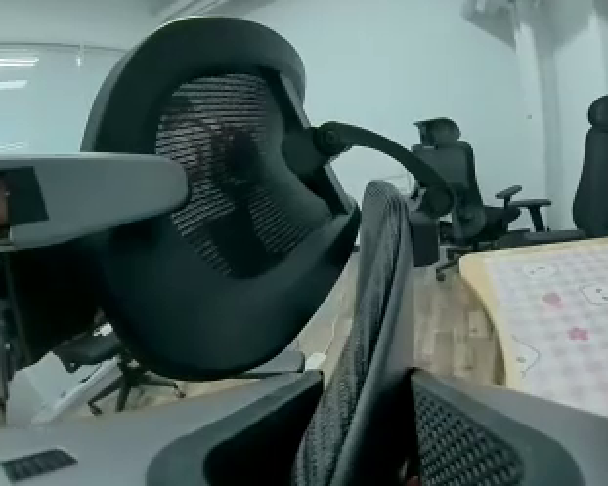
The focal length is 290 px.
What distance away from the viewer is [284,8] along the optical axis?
2.262 m

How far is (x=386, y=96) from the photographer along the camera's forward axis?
220.4cm

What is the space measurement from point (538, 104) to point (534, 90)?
97mm

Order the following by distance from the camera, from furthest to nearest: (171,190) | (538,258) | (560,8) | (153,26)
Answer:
1. (153,26)
2. (560,8)
3. (538,258)
4. (171,190)

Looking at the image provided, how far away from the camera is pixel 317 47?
7.483 ft

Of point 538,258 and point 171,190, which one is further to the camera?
point 538,258

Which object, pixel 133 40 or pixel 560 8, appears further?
pixel 133 40

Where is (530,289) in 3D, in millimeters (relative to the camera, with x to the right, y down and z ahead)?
(443, 100, 476)

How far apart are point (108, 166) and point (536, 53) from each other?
7.501 feet

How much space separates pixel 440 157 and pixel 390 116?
0.881 metres

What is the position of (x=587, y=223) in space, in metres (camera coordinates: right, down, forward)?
(1.216, -0.074, 0.920)

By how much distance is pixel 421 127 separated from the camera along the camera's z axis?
5.195 feet

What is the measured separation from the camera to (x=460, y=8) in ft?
5.496

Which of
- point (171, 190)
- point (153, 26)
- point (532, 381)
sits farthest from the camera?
point (153, 26)

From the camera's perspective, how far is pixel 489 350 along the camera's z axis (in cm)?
121.8

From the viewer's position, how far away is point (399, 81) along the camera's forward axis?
2.107 m

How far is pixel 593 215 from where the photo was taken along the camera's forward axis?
87.8 centimetres

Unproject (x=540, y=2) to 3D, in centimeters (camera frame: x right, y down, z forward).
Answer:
(146.1, -158.9, 118.2)

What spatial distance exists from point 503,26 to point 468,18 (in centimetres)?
28.2

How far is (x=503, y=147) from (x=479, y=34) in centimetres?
92.6

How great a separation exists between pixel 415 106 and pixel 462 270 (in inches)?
77.33

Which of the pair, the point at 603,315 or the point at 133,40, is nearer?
the point at 603,315

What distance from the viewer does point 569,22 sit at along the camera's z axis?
96.0 centimetres
